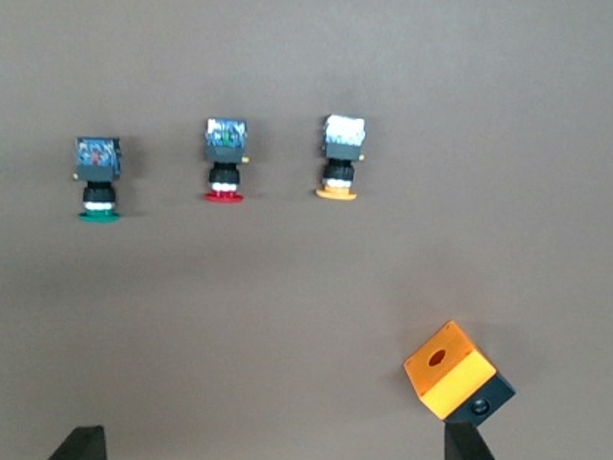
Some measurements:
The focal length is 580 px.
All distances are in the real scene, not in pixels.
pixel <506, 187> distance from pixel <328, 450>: 0.342 m
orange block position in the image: <453, 370>
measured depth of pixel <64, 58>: 0.525 m
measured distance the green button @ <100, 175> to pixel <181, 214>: 0.085 m
